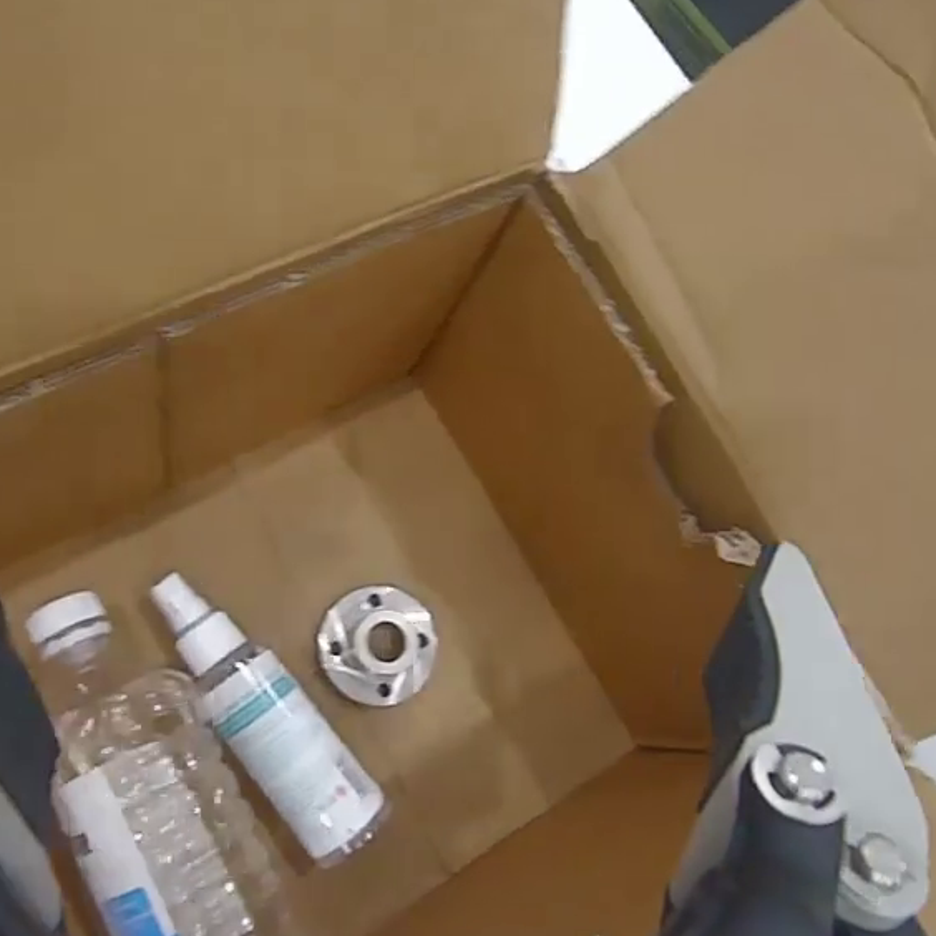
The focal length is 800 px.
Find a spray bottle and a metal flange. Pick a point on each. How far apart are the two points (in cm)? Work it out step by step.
Spray bottle: at (281, 722), depth ≈ 32.0 cm
Metal flange: at (375, 648), depth ≈ 36.6 cm
Difference in the image plane ≈ 4.5 cm
Depth difference = 36.6 - 32.0 = 4.6 cm
Straight-line distance = √(difference in the image plane² + depth difference²) = √(4.5² + 4.6²) = 6.4 cm
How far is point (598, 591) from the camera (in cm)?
36.0
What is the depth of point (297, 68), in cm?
20.8
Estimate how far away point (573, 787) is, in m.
0.382
